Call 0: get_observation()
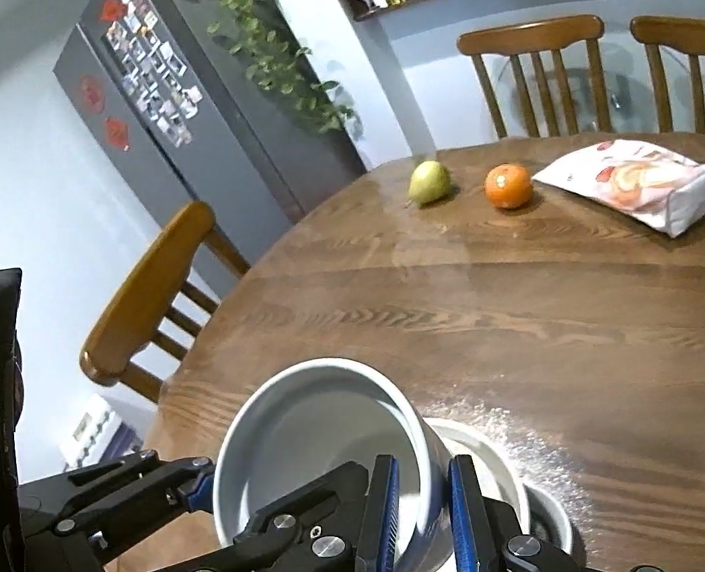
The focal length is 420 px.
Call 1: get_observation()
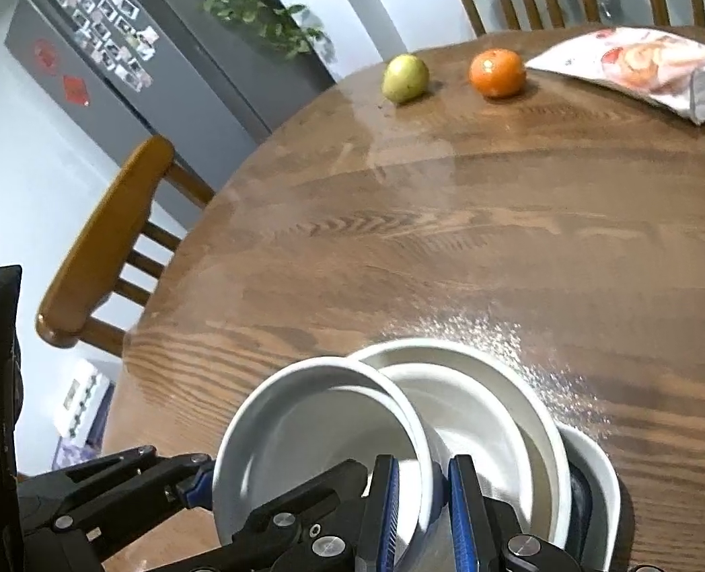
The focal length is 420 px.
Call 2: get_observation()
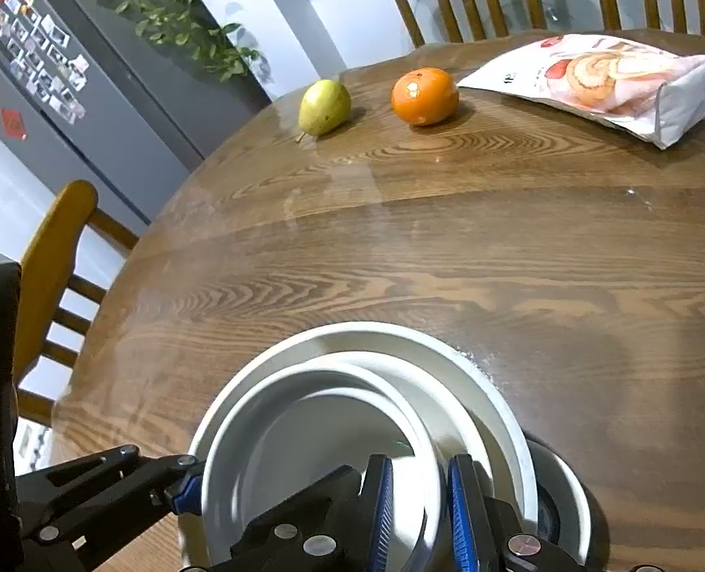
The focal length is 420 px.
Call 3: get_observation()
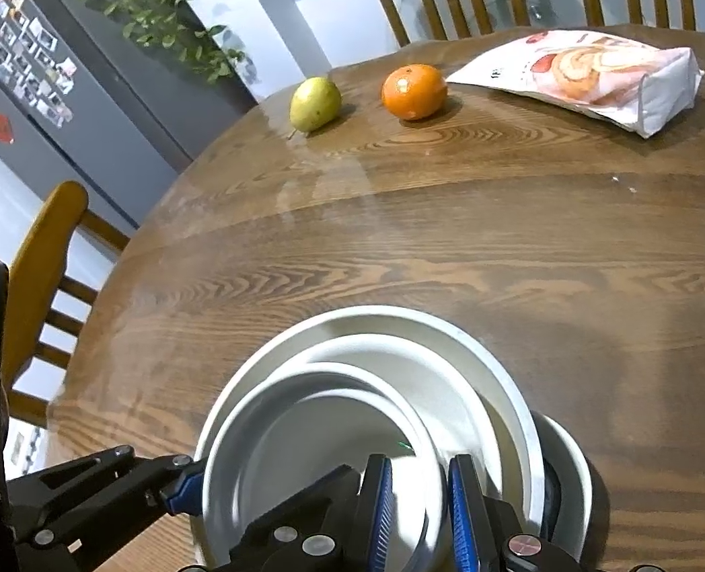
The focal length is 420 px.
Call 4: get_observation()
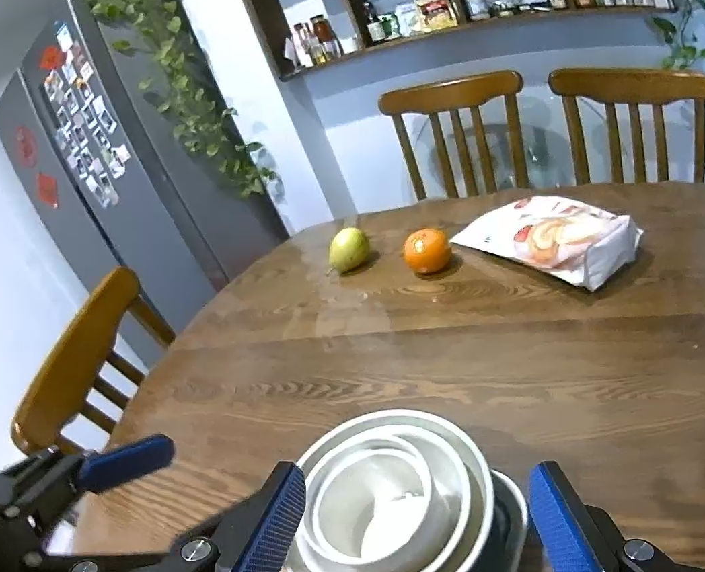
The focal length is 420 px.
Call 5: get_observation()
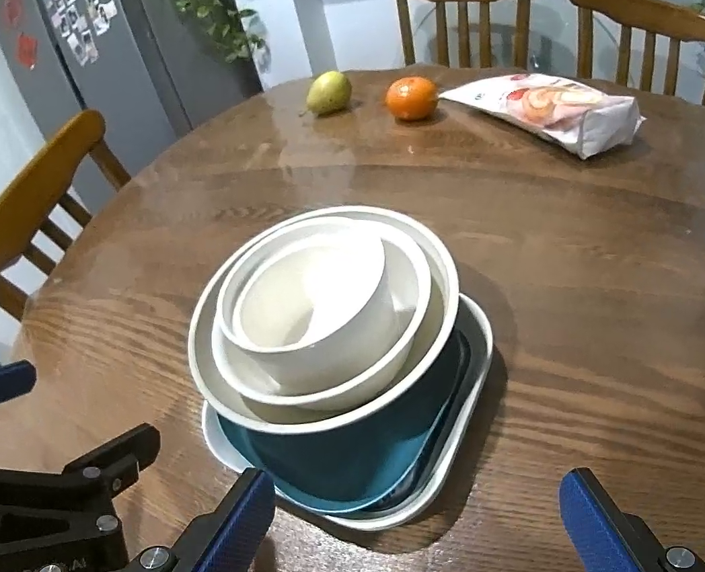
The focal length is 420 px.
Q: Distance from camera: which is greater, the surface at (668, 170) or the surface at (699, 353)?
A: The surface at (668, 170)
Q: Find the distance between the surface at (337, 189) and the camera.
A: 39 centimeters
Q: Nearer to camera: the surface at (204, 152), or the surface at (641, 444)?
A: The surface at (641, 444)
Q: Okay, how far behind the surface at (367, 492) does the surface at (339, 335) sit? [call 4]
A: 24 centimeters
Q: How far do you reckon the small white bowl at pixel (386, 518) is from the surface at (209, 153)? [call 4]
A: 133 centimeters
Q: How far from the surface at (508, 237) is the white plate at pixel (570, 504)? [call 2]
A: 17 centimeters
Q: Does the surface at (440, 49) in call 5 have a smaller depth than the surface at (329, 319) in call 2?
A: Nope
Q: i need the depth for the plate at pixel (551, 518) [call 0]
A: 20 centimeters
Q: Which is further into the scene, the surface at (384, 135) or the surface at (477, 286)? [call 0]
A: The surface at (384, 135)
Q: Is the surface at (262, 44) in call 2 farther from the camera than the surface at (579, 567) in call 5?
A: Yep
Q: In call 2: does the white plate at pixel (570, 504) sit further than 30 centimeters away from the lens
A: Nope
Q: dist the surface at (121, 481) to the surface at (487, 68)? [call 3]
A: 42 centimeters
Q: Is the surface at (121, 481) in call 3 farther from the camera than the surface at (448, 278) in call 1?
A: Nope
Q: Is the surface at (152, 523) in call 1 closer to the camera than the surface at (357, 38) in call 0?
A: Yep
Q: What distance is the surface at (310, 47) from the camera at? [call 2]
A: 121 centimeters
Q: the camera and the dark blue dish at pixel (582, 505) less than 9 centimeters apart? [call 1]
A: Nope
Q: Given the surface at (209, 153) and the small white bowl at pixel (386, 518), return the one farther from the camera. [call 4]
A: The surface at (209, 153)
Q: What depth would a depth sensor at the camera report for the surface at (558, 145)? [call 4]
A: 125 centimeters
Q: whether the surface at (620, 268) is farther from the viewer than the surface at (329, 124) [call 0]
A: Nope
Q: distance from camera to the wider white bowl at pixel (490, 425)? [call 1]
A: 13 centimeters
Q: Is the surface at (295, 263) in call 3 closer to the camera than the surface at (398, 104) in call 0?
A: Yep
